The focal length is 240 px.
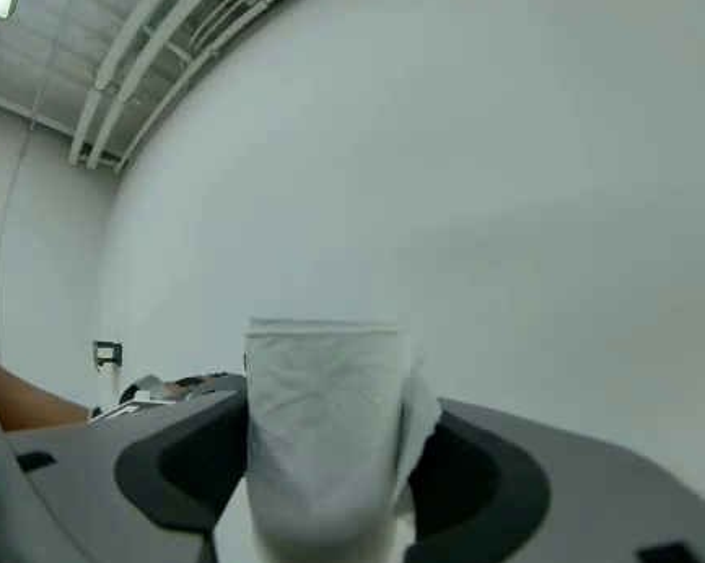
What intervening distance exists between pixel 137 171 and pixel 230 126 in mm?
1200

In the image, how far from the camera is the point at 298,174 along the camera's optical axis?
0.428m

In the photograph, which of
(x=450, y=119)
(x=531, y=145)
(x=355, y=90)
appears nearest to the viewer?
(x=531, y=145)

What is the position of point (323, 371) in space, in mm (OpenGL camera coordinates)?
(-10, -33, -87)

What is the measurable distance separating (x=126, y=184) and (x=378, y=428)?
2187 millimetres

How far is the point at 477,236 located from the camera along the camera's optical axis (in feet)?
0.911

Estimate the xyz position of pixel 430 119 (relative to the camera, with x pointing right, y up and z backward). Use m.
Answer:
(0.124, 0.243, -0.327)

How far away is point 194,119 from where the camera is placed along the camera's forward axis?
81.2 cm

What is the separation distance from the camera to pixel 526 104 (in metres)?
0.265

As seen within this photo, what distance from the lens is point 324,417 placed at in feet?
0.284

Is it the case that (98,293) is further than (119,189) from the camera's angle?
No

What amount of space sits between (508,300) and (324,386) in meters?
0.246

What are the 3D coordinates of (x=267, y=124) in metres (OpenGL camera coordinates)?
(-0.201, 0.389, -0.516)

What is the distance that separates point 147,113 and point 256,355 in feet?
7.594

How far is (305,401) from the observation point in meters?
0.086

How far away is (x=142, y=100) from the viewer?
1131 millimetres

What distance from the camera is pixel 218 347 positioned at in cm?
44.6

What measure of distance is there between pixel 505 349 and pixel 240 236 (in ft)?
1.606

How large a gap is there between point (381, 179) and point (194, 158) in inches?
29.20

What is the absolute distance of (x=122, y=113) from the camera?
1.136 metres

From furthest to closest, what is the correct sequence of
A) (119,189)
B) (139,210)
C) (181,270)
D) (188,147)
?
(119,189)
(139,210)
(188,147)
(181,270)

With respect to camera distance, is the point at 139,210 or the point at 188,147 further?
the point at 139,210

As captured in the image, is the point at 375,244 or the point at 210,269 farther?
the point at 210,269
